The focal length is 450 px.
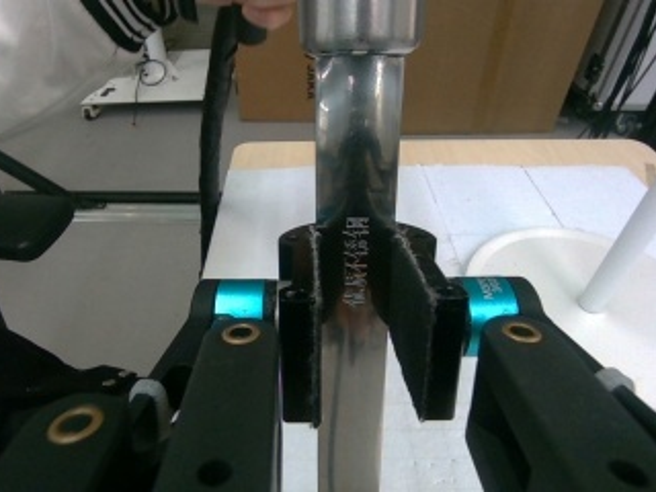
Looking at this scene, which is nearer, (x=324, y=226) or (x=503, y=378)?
(x=503, y=378)

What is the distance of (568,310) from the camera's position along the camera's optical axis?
383mm

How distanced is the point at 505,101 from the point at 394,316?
7.346 ft

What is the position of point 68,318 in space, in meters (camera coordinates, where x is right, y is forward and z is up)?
(-0.694, 1.155, -0.195)

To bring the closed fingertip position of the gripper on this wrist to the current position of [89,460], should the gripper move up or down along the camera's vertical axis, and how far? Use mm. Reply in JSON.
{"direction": "down", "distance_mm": 17}

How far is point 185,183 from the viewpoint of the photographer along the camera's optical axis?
1633 millimetres

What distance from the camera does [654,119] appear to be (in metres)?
1.405

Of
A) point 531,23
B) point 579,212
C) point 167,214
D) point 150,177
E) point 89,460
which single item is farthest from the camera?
point 531,23

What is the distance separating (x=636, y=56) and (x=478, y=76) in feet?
2.790

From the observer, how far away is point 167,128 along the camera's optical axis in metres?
1.964

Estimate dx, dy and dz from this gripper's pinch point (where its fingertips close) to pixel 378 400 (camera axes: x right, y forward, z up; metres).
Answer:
(0.010, 0.010, -0.036)

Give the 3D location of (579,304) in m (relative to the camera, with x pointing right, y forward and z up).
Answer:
(0.213, 0.387, -0.050)

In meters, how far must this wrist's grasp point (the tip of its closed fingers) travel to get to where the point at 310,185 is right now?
0.429

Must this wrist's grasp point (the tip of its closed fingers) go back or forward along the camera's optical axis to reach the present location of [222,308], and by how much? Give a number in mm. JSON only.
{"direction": "back", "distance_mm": 30}

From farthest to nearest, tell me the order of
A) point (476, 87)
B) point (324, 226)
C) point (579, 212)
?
point (476, 87)
point (579, 212)
point (324, 226)

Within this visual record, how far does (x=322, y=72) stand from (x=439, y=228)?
400 millimetres

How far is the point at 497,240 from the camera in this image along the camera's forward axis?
449mm

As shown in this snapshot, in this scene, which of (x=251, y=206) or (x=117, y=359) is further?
(x=117, y=359)

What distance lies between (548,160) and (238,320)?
63.2cm

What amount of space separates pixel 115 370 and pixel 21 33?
0.437 m

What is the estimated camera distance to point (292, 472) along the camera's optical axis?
287 millimetres

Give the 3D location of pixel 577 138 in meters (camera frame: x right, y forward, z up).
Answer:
(1.133, 2.076, 0.491)

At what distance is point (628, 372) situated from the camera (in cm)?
33.9

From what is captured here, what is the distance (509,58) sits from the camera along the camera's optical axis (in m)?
1.950

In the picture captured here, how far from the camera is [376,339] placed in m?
0.116

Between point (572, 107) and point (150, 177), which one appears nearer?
point (150, 177)

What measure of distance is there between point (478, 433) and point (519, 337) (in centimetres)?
1.8
